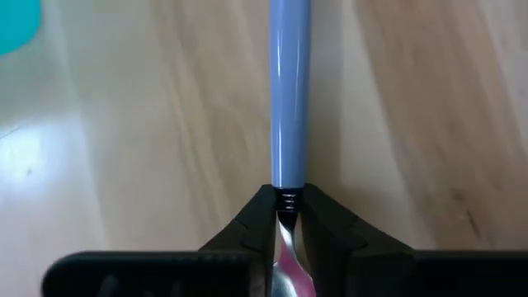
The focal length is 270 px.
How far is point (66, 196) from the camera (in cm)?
12.5
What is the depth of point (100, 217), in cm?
12.2
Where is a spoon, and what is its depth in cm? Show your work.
Pixel: (292, 284)
Edges: (271, 148), (305, 148)
Span in pixels = 305 - 271 = 34 px
Physical span: about 1.2 cm
Depth = focal length * physical span / span in pixels = 270 * 1.2 / 34 = 9.5 cm
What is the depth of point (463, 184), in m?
0.096
